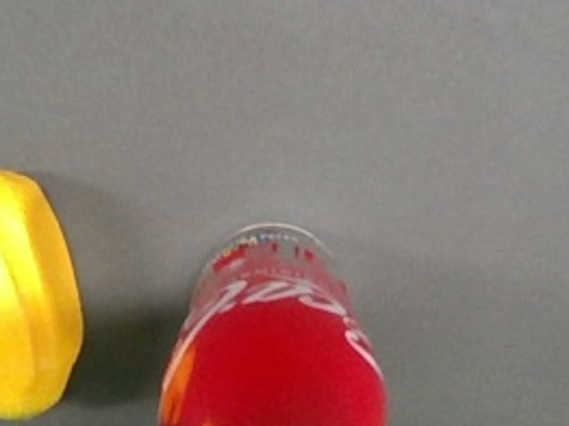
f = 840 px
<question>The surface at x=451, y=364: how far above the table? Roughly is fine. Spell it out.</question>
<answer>Zero millimetres.</answer>
